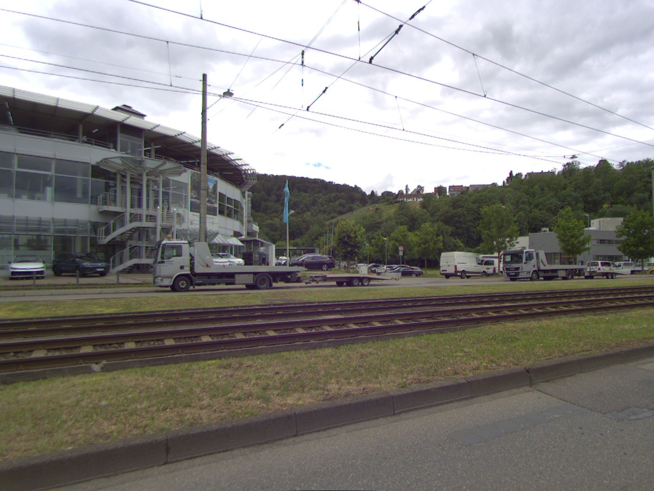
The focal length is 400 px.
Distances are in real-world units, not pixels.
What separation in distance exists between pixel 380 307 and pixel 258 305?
355cm

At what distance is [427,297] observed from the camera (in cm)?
1457

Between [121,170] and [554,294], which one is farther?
[121,170]

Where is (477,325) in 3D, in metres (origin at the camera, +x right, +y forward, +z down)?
(2.98, 7.92, 1.52)

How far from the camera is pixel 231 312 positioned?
1116 centimetres

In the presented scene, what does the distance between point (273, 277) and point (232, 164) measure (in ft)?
101

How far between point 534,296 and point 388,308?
297 inches

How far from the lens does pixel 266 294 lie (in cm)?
1449

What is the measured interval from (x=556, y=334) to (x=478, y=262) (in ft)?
120

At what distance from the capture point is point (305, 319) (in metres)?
8.94

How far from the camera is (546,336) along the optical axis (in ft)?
21.6

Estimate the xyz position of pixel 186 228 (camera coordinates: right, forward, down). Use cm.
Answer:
(-1376, 3959, -160)

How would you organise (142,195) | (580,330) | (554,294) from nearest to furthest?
(580,330), (554,294), (142,195)

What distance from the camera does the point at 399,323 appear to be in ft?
27.1

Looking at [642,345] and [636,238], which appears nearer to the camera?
[642,345]

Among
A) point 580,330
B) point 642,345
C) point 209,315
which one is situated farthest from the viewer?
point 209,315

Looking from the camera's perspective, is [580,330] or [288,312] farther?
[288,312]

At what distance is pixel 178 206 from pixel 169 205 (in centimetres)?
127

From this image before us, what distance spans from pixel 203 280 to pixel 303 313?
13.9m

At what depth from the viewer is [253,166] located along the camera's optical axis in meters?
51.1

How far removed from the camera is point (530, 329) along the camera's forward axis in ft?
24.1

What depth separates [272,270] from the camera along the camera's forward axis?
23.2 metres

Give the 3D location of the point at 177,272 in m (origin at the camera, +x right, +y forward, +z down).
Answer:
(-7.67, 20.78, 1.33)
